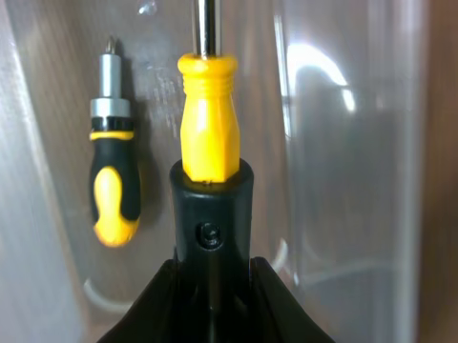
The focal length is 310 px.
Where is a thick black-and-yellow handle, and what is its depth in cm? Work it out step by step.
Pixel: (114, 172)
Edges: (114, 118), (114, 246)
Size in the image = 246 − 118 = 128 px
Real size ≈ 7.6 cm
Depth = focal length × real size / size in the image = 310 × 7.6 / 128 = 18.4 cm
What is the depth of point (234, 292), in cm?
7.4
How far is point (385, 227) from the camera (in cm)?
24.5
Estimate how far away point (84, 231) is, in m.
0.208
